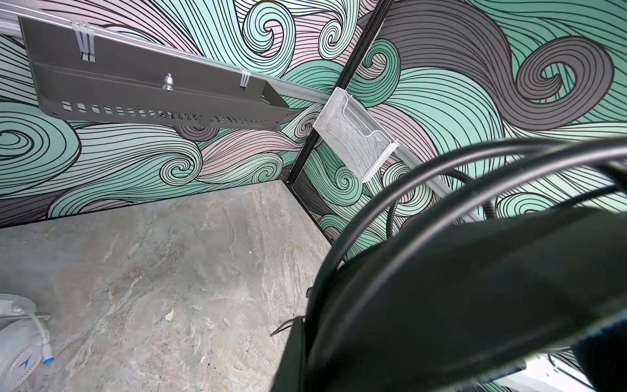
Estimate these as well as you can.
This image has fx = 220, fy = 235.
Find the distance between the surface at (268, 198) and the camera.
34.6 in
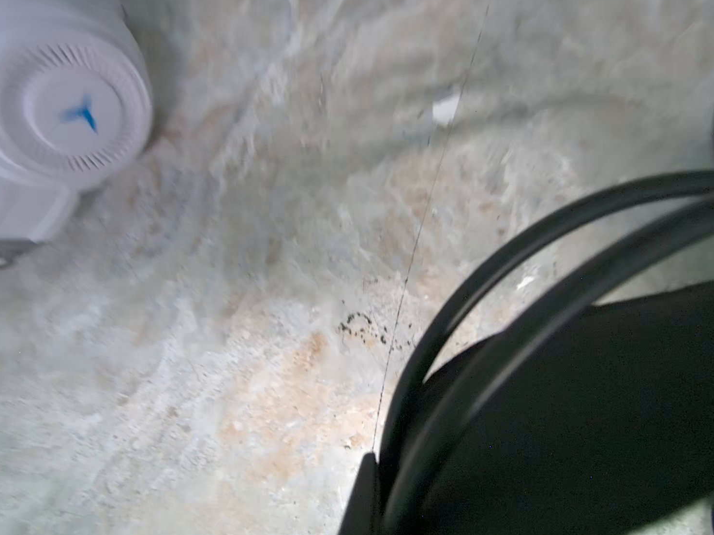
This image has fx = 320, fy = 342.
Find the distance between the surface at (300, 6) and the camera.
8.7 in
